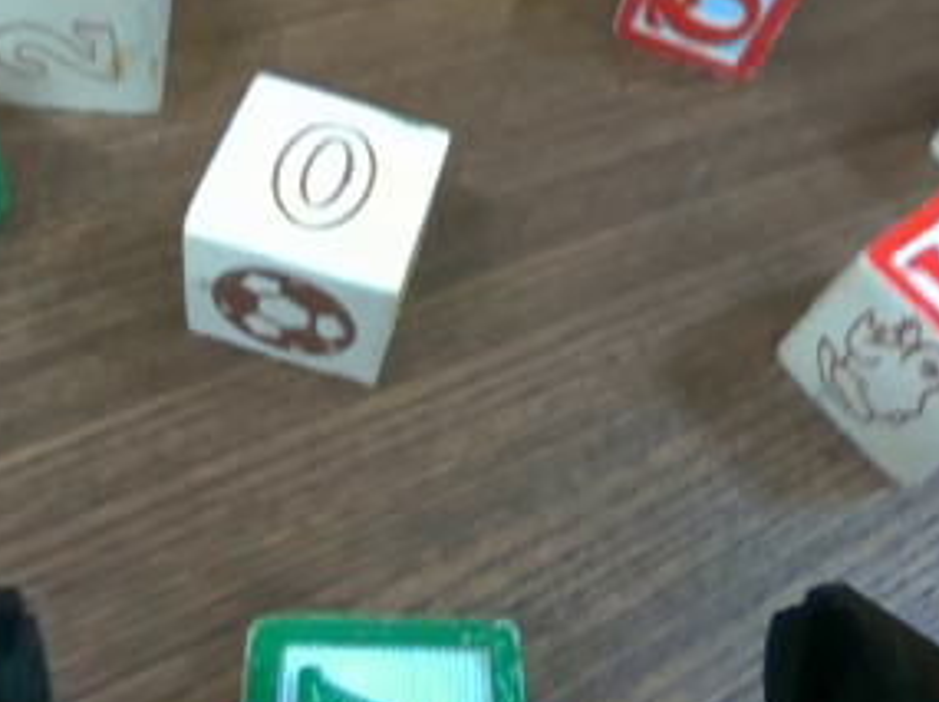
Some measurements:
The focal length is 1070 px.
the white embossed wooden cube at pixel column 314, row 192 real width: 3.1 cm
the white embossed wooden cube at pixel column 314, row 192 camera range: 14.7 cm
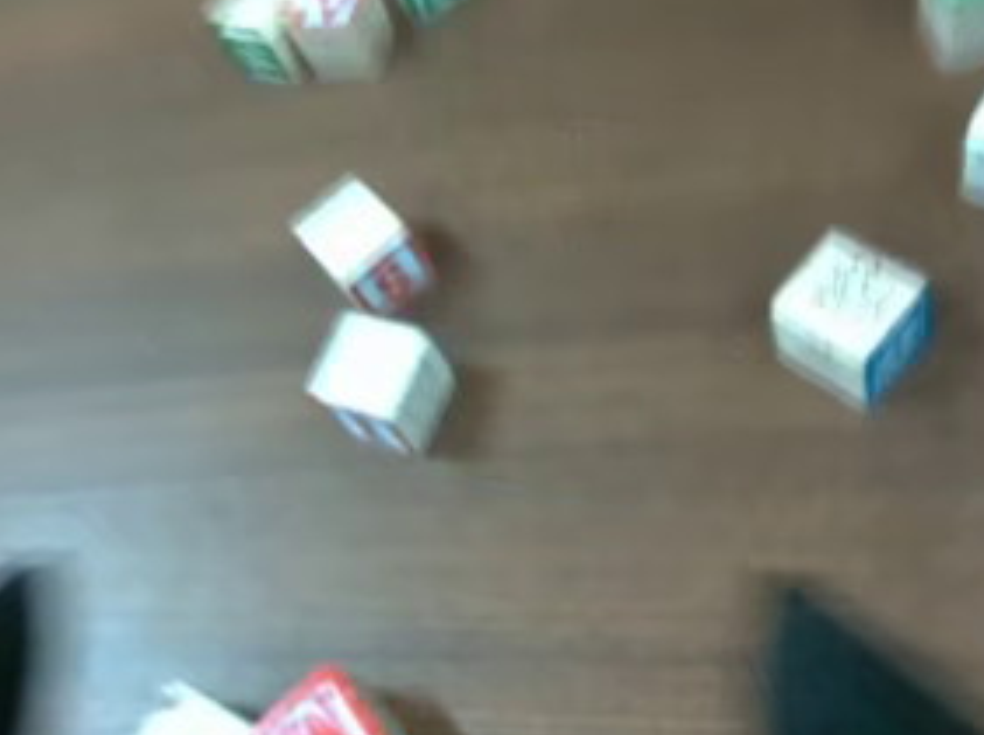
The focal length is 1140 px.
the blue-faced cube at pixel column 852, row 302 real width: 4.0 cm
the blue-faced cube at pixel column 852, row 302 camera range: 30.9 cm
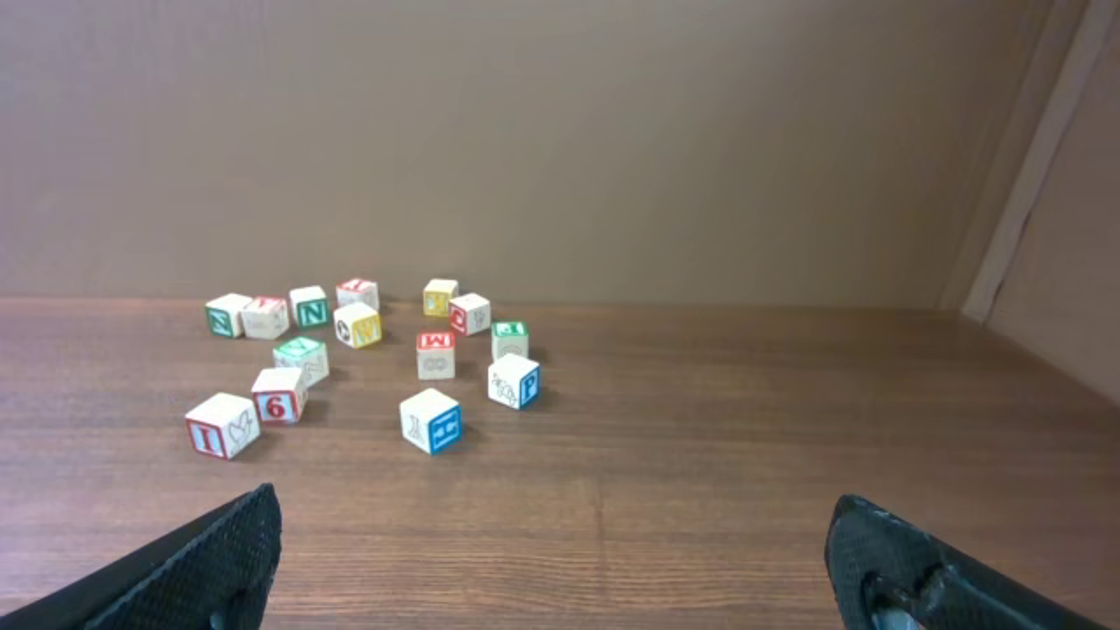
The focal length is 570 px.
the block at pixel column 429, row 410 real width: 4.6 cm
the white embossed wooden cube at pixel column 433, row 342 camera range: 48.4 cm
